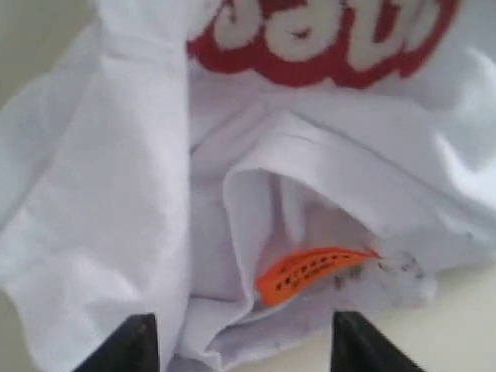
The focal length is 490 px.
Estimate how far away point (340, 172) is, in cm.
20.7
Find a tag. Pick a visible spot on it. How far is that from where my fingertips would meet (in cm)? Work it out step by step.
Where the fingertips would meet: at (246, 348), depth ≈ 12.0 cm
Tag: at (312, 271), depth ≈ 22.3 cm
Ahead = object depth - fingertip depth = 22.3 - 12.0 = 10.3 cm
Right of the fingertips ≈ 3.1 cm
Down from the fingertips ≈ -0.7 cm
Straight-line distance = sqrt(ahead^2 + right^2 + down^2) = sqrt(10.3^2 + 3.1^2 + (-0.7)^2) = 10.8 cm
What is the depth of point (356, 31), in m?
0.240
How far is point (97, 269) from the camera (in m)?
0.177
